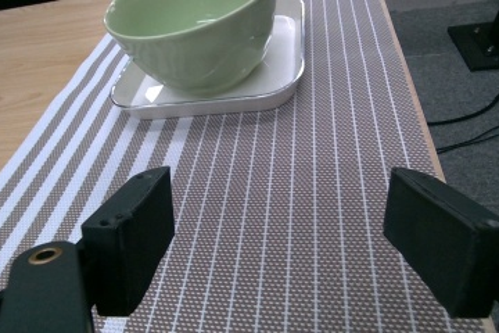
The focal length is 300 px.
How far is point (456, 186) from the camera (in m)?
0.849
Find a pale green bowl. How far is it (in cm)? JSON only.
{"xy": [194, 40], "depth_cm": 17.2}
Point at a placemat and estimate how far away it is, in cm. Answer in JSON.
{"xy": [282, 262], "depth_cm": 14.7}
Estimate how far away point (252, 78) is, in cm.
24.0
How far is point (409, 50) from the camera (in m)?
1.263
